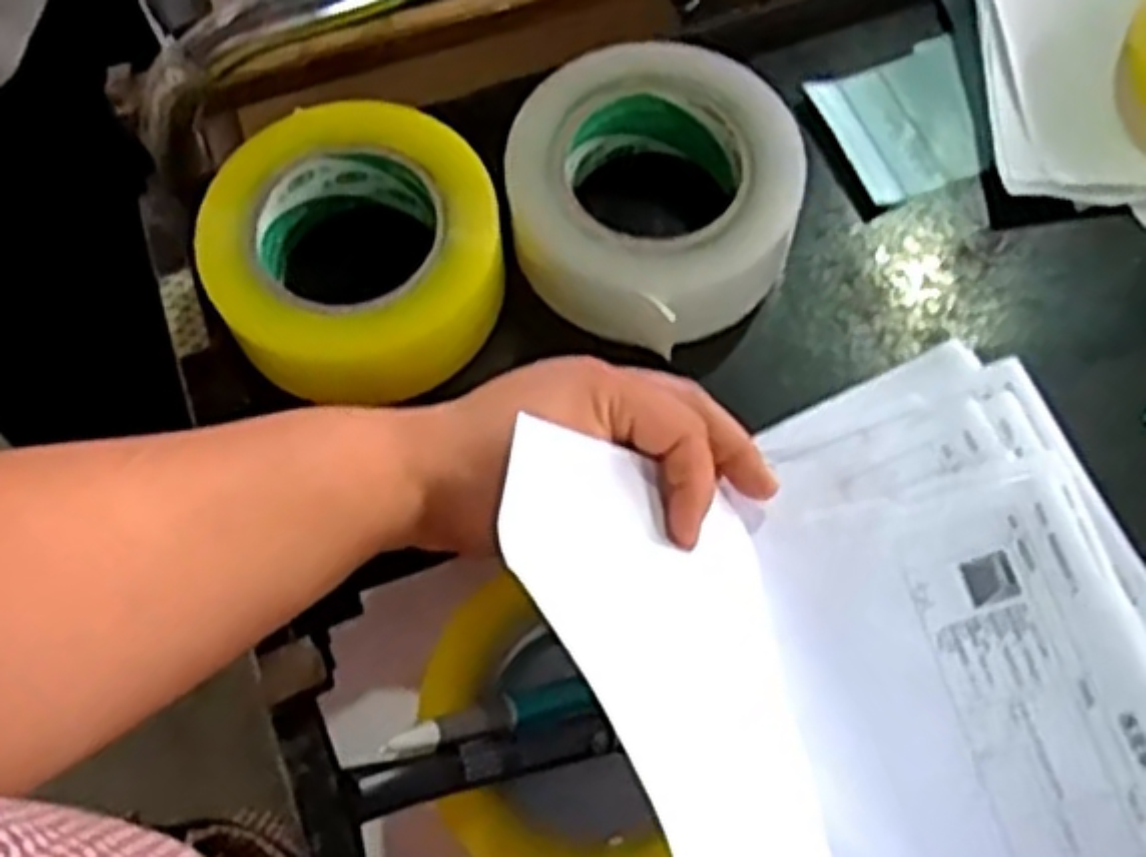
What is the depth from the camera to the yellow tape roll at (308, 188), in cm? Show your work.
Edge pixels: (193, 251), (504, 253)
Real span across the line of sight: about 13.2 cm
Span in the image = sqrt((504 - 193)^2 + (253 - 251)^2) = 311 px
Focal length: about 1210 px
Distance = focal length * real span / span in the image = 1210 * 13.2 / 311 = 51.4 cm
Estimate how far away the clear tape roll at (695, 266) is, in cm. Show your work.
Edge pixels: (668, 40), (668, 361)
Real span across the line of sight: about 14.0 cm
Span in the image = 361 - 40 = 321 px
Distance = focal length * real span / span in the image = 1210 * 14.0 / 321 = 52.8 cm
